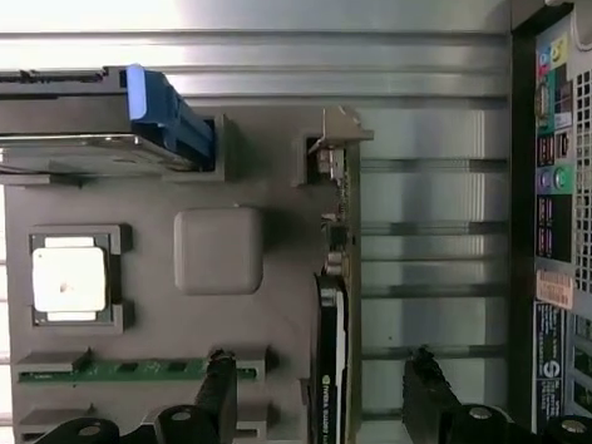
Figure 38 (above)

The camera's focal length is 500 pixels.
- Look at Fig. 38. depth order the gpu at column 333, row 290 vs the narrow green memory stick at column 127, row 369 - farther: the narrow green memory stick
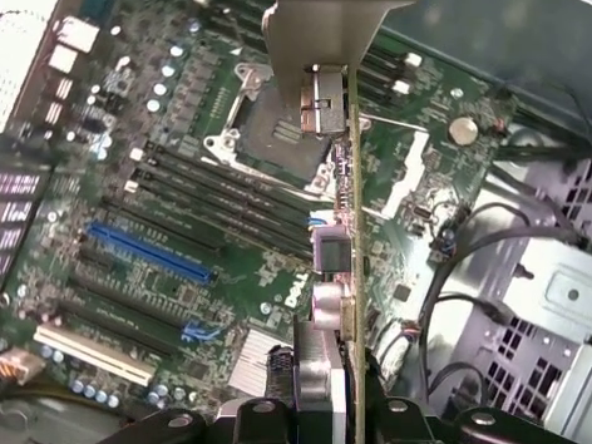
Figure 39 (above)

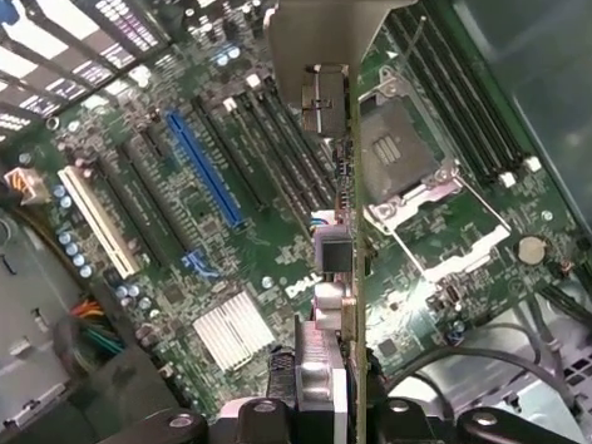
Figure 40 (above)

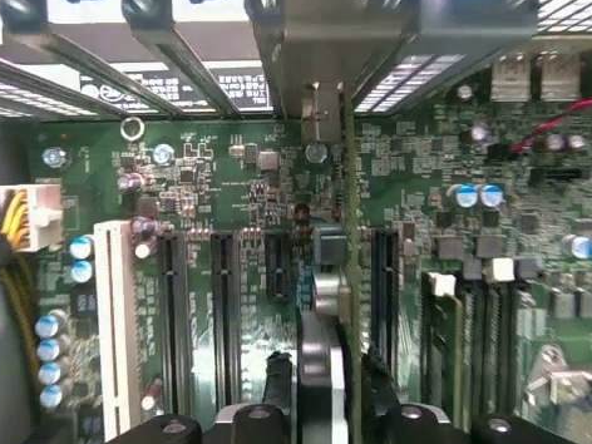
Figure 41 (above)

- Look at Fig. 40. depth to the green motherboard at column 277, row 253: 35.1 cm
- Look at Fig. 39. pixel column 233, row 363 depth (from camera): 35.6 cm
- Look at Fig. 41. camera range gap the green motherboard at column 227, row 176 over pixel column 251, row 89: 4.8 cm
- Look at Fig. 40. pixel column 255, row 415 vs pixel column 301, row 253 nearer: pixel column 255, row 415
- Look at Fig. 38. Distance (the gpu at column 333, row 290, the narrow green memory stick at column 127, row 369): 14.1 cm
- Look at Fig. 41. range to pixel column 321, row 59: 9.8 cm
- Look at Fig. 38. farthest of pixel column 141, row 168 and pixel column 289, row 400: pixel column 289, row 400
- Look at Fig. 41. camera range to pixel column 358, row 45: 8.8 cm
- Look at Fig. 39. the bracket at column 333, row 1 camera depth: 9.1 cm
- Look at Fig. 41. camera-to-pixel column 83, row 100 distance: 14.9 cm
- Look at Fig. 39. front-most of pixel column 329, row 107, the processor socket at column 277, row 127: pixel column 329, row 107
